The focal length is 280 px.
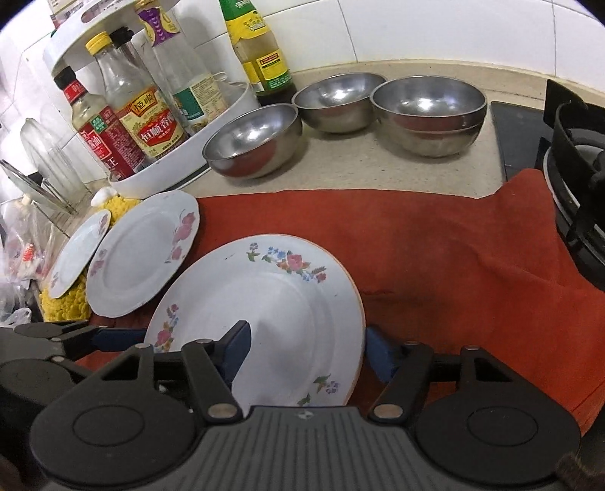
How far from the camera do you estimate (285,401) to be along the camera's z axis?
141mm

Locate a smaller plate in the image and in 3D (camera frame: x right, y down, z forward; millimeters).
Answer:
[79, 253], at (-370, -14, 355)

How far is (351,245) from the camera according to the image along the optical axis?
0.19 m

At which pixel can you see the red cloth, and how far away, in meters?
[454, 257], 0.161 meters

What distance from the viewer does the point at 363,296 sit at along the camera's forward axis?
0.17m

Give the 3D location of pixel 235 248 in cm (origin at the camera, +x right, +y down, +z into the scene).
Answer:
(-5.6, -1.1, 22.1)

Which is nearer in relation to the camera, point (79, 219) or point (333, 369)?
point (333, 369)

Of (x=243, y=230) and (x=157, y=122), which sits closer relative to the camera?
(x=243, y=230)

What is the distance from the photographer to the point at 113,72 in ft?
0.71

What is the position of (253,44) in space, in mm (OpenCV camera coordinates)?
(-76, -321, 317)

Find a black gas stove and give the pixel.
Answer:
(575, 162)

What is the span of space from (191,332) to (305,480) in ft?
0.58

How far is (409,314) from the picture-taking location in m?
0.15

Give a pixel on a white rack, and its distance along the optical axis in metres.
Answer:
(182, 166), 0.330 metres

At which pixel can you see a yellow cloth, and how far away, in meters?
[64, 298], 0.278 meters

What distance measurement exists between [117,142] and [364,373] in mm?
404

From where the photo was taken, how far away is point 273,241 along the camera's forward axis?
8.24 inches

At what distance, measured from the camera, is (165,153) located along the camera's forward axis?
12.30 inches

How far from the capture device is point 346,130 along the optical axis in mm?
277

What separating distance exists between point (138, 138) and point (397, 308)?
348mm

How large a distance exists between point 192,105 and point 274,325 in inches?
11.83

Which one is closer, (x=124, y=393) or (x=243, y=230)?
(x=124, y=393)

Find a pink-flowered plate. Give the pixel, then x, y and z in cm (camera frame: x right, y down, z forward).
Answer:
(144,253), at (-17.9, -1.0, 27.8)
